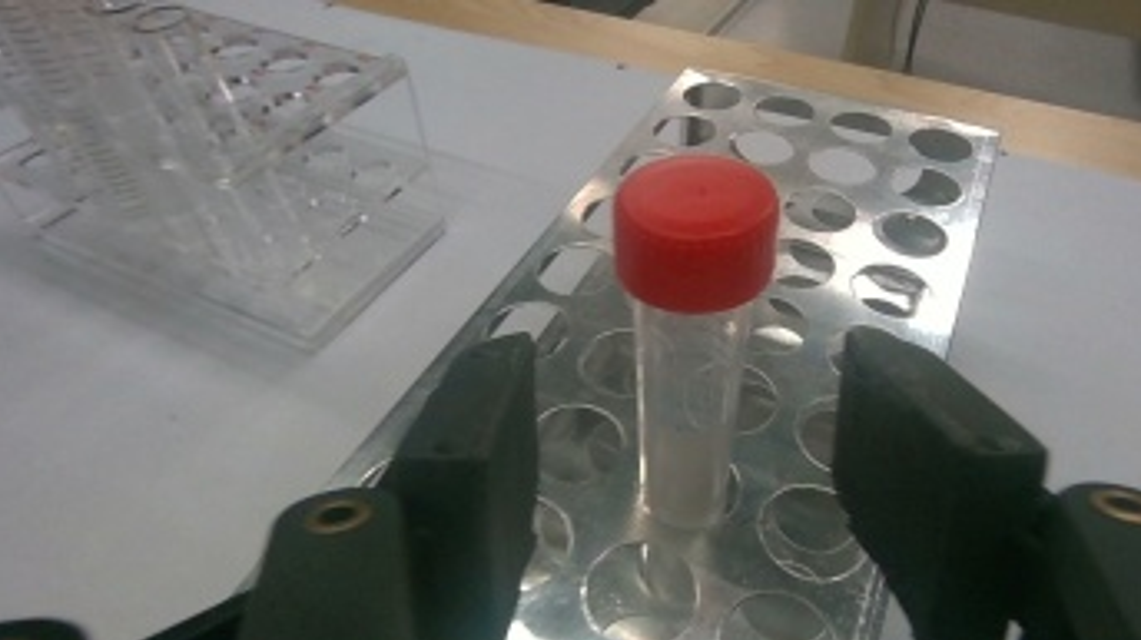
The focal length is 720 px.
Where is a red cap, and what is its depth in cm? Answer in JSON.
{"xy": [698, 200], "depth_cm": 8.4}
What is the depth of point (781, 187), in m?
0.20
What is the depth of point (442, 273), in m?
0.29
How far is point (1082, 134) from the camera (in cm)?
39.5
